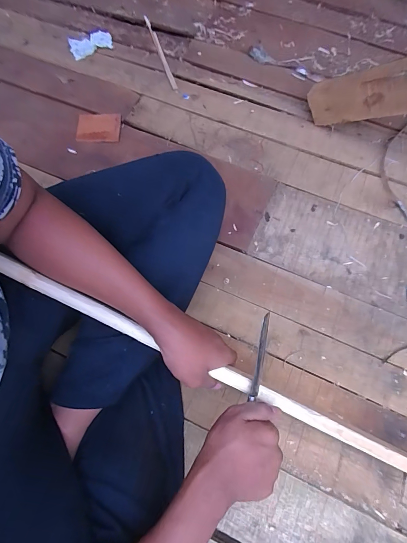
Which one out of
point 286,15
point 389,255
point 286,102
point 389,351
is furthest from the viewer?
point 286,15

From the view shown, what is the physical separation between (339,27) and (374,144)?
427 mm

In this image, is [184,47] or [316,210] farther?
[184,47]

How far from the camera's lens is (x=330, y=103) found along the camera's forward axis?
2.284ft

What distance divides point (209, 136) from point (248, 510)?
75.2cm

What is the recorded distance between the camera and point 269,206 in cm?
68.3

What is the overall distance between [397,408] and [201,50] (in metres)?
0.959

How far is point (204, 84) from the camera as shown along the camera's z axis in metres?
0.808

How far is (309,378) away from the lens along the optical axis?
1.783 feet

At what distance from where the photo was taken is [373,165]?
28.07 inches

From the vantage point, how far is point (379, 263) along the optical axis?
62.9 centimetres

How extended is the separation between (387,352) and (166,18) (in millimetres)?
1081

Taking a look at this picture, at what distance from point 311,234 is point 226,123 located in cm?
35.3

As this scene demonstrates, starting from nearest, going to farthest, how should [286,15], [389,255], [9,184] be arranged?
[9,184], [389,255], [286,15]

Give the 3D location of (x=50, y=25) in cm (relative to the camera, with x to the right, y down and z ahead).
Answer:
(-45.3, -73.2, 91.6)

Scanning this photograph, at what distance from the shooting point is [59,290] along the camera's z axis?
401 mm

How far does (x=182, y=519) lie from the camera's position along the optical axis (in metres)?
0.309

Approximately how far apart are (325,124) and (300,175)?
15.4cm

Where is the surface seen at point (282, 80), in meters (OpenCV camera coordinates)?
(0.207, -0.501, 0.809)

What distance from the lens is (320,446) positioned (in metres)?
0.505

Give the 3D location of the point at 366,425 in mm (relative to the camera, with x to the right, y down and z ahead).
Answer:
(271, 256, 512)

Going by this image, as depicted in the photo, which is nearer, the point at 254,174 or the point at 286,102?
the point at 254,174

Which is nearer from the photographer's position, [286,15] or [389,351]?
[389,351]
